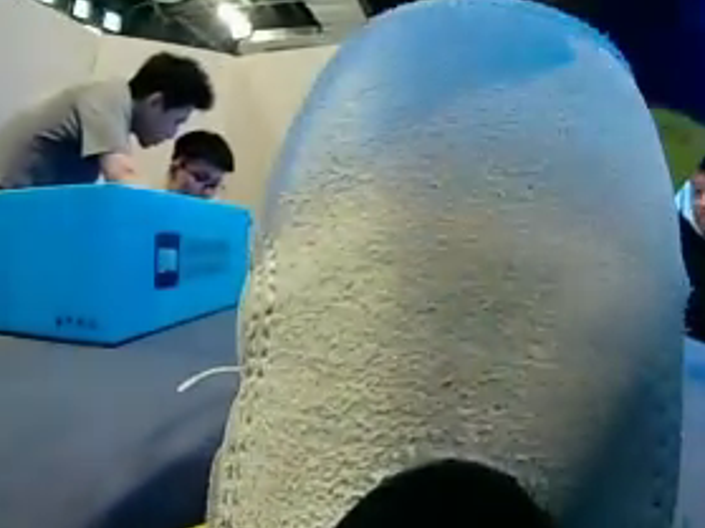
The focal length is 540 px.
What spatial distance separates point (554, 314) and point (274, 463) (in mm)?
38

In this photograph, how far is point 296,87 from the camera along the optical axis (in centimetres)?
265.1

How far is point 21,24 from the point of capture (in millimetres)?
1766

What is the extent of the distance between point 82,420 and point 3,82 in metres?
2.126

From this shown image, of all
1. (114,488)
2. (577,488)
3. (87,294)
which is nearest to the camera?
(577,488)

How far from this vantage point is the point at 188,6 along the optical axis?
16.317 ft

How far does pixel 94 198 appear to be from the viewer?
1.411 feet

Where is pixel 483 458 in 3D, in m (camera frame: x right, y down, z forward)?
(0.014, 0.021, 0.054)

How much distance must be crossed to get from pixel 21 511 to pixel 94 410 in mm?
123

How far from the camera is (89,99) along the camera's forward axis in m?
1.096

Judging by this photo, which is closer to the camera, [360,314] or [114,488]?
[360,314]

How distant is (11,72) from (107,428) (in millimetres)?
2181

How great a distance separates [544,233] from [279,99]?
2.780 meters

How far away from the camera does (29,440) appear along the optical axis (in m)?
0.217

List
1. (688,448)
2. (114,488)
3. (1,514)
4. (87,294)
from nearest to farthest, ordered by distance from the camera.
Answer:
(1,514), (114,488), (688,448), (87,294)

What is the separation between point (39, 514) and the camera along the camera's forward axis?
0.508 ft

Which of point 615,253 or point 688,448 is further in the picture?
point 688,448

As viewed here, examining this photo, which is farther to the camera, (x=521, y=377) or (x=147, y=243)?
(x=147, y=243)

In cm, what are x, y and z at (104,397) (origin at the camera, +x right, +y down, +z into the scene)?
(-15.5, 7.7, 29.8)

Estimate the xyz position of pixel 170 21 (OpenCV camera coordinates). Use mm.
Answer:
(-1997, -2592, 5069)

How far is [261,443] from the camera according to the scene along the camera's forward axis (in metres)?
0.063

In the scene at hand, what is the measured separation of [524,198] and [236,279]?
706 millimetres

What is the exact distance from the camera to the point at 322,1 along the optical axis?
192.08 inches
